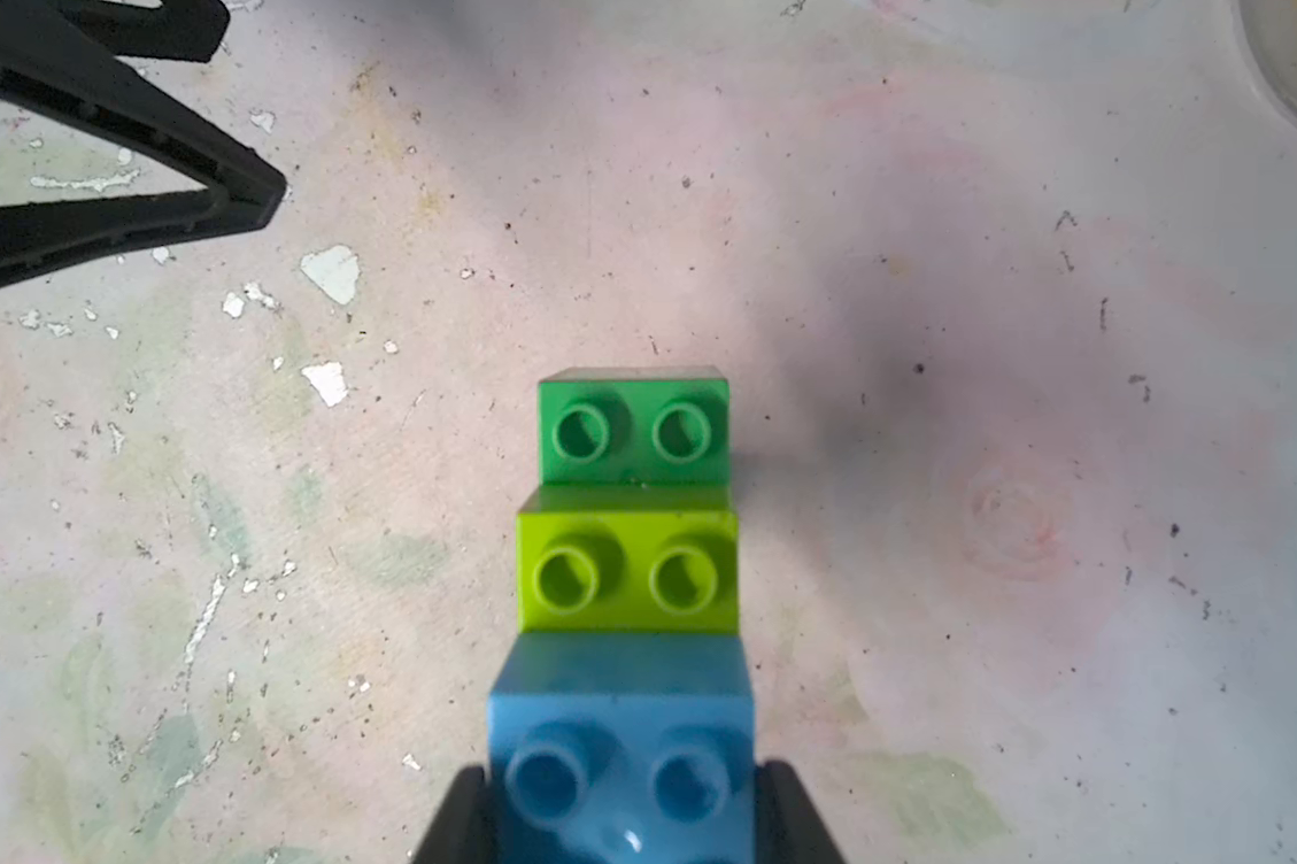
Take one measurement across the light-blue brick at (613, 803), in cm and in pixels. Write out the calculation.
Physical size ≈ 2.9 cm
Edges: (496, 804), (752, 802)
Size in pixels = √((752 - 496)² + (804 - 802)²) = 256 px
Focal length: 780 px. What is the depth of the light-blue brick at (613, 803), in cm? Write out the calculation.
Distance from the camera = focal length · physical size / size in pixels = 780 · 2.9 / 256 = 8.8 cm
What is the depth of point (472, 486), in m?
0.267
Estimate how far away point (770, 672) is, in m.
0.263
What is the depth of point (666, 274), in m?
0.260
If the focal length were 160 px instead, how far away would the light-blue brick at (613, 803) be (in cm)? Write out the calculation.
Distance from the camera = focal length · physical size / size in pixels = 160 · 2.9 / 256 = 1.8 cm
